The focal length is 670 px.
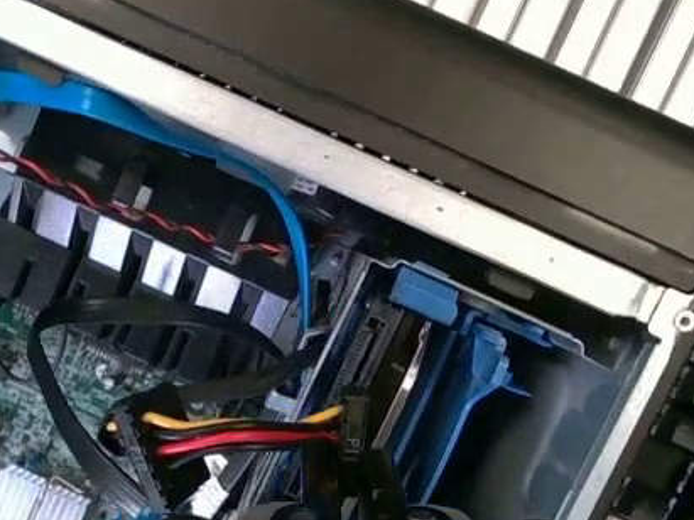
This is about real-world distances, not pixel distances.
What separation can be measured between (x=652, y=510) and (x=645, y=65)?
211 mm

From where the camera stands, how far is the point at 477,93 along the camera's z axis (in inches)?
6.03

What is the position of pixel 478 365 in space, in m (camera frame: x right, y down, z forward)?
(0.037, 0.030, 0.190)

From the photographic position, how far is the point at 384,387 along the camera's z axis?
17.4 cm

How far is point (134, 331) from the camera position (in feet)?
0.755

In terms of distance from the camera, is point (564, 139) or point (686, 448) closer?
point (564, 139)

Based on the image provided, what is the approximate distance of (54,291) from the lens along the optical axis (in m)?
0.228

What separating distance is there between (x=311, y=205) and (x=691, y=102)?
241 millimetres

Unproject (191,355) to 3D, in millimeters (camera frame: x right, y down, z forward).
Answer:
(-55, 34, 232)

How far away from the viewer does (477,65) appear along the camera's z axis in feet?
0.505

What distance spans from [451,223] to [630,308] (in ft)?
0.149

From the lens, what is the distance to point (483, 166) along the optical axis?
0.505 ft

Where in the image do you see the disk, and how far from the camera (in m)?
[379,362], 0.174 m

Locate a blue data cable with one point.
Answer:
[179,142]

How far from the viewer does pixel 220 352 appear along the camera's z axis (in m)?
0.233

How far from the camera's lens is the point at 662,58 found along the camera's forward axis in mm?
336

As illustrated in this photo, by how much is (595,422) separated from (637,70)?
0.735 ft

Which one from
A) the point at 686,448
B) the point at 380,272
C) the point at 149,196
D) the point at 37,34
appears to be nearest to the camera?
the point at 37,34

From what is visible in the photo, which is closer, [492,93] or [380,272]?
[492,93]
